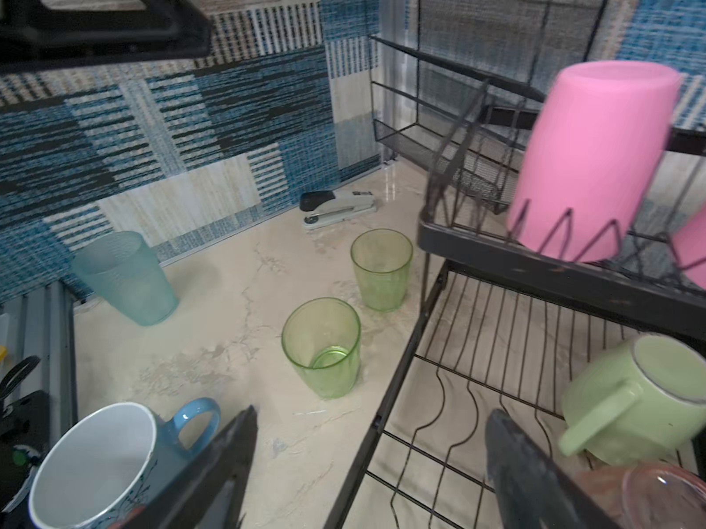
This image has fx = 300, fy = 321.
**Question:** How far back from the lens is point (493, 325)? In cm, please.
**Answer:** 39.4 centimetres from the camera.

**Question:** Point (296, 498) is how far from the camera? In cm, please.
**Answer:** About 29.9 centimetres.

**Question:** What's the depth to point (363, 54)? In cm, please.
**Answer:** Estimated at 63.7 centimetres.

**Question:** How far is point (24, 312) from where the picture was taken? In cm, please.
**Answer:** Somewhere near 50.6 centimetres.

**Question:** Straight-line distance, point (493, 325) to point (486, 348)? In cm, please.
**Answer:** Approximately 3.7 centimetres.

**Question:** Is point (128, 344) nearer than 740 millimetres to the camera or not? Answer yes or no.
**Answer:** Yes.

